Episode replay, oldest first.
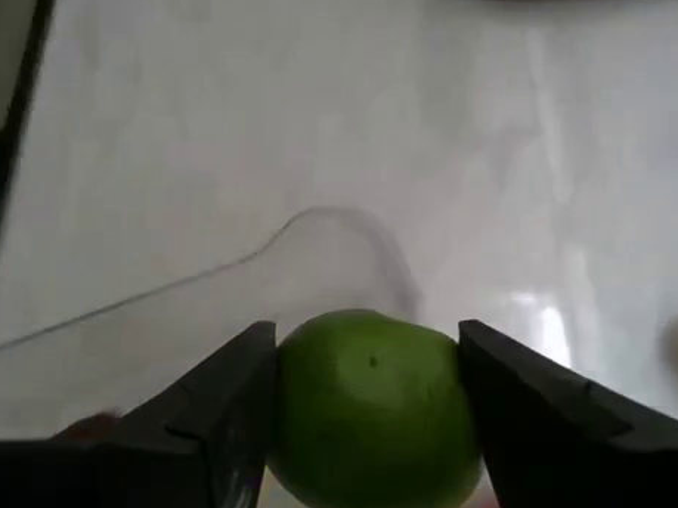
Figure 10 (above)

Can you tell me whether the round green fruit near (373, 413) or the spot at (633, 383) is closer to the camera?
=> round green fruit near (373, 413)
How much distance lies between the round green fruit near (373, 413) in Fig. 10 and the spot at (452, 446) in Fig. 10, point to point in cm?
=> 1.6
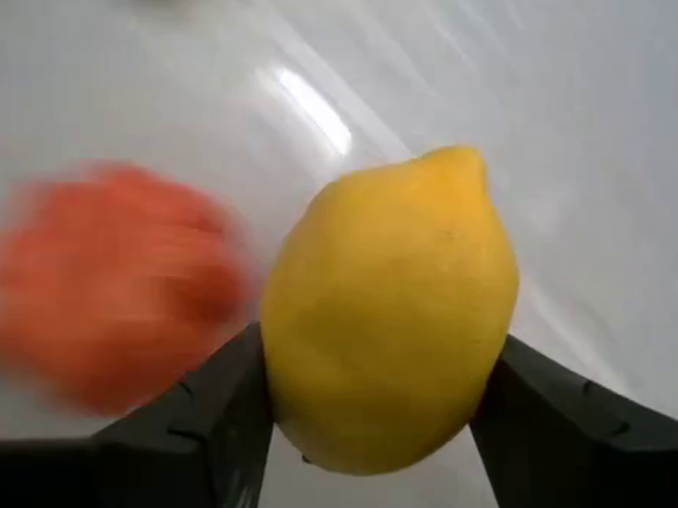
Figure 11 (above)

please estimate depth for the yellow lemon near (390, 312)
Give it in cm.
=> 7.8
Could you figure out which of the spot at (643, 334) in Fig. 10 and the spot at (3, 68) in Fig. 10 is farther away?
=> spot at (3, 68) in Fig. 10
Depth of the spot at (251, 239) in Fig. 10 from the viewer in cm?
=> 32.7
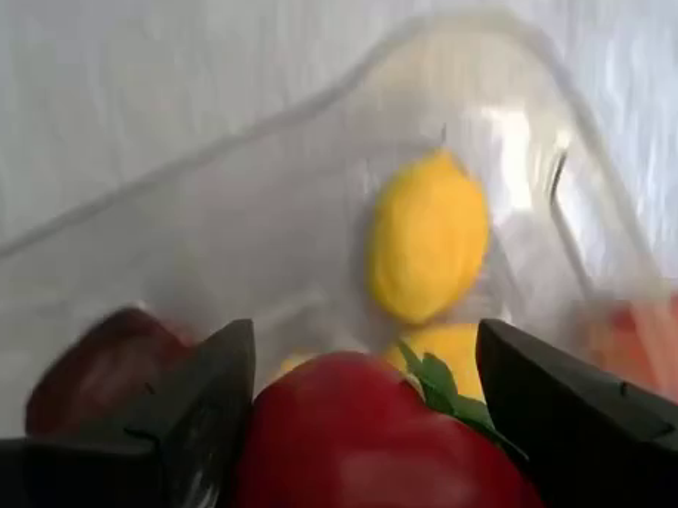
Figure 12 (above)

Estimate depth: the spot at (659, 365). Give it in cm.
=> 22.1
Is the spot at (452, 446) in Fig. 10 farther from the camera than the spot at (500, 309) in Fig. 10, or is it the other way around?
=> spot at (500, 309) in Fig. 10
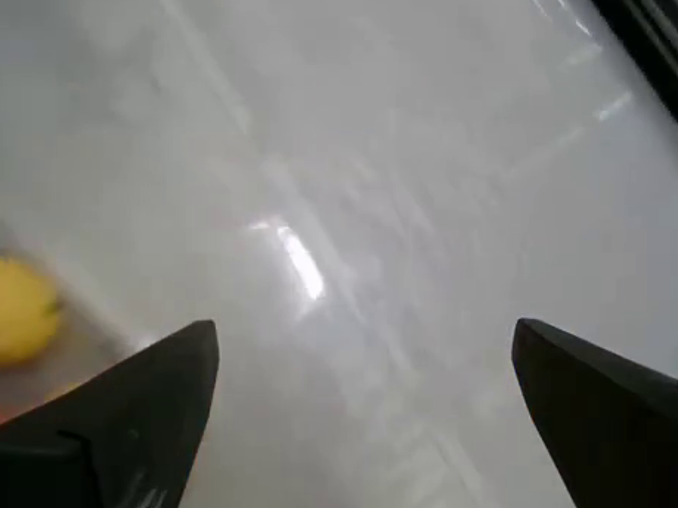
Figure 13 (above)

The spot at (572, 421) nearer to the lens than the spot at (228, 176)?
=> yes
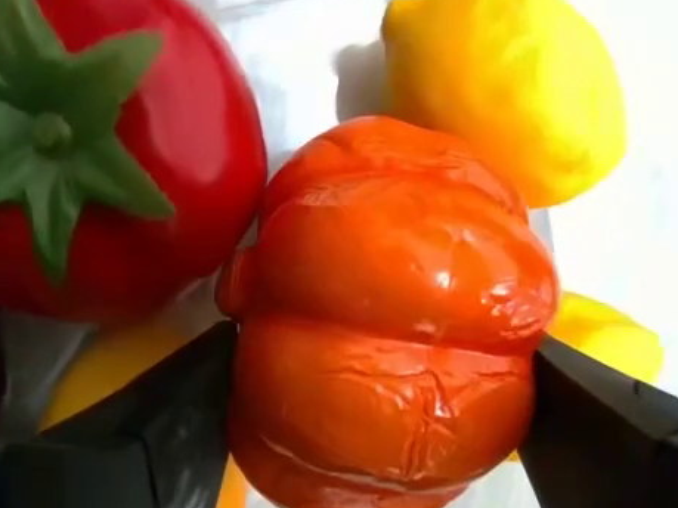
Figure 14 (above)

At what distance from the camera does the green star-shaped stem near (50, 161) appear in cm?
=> 7.2
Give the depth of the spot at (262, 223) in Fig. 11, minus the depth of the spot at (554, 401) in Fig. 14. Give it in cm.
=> 11.2
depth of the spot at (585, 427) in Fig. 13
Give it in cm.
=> 8.3
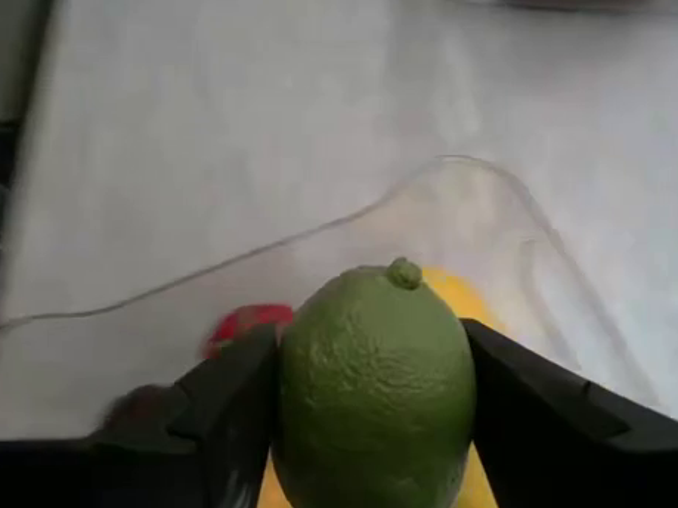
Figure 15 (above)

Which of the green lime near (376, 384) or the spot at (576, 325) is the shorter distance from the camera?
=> green lime near (376, 384)
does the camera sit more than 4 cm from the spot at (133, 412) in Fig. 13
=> yes
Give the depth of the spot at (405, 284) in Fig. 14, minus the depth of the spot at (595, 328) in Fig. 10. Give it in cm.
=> -19.8
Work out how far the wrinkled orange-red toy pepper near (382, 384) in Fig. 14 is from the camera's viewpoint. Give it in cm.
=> 7.1
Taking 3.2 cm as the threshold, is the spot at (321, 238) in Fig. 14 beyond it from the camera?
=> yes
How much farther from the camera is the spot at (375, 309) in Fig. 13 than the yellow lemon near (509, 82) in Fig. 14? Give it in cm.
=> 18.0
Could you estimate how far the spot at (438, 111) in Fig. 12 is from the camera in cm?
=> 23.9
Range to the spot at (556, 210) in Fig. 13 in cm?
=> 31.9
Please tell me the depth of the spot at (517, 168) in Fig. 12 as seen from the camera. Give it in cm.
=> 23.5
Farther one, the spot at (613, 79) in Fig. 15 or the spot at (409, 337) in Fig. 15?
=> spot at (613, 79) in Fig. 15
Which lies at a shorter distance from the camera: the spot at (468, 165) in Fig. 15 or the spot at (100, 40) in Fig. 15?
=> spot at (468, 165) in Fig. 15
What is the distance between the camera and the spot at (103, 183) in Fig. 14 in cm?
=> 7.2
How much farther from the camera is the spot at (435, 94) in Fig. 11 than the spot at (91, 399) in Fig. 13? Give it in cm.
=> 12.9
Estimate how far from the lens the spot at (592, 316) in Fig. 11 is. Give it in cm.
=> 19.9
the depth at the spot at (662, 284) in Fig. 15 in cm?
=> 30.7
